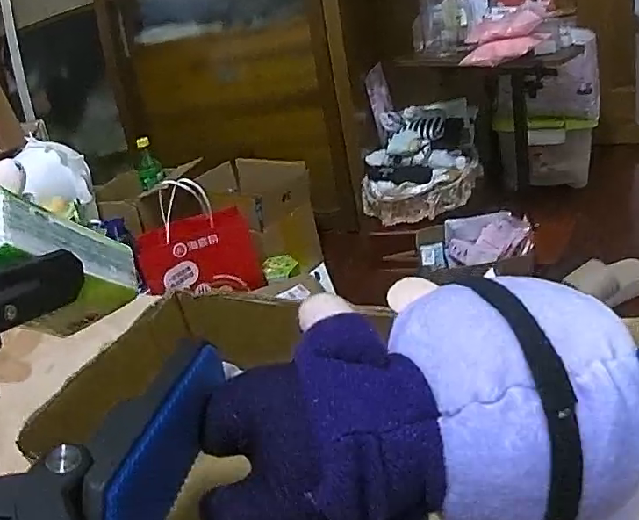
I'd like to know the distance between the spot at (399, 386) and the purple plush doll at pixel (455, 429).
0.014 m
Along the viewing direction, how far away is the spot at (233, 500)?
0.103 m
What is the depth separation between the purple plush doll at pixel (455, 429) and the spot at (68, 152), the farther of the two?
1.027 m
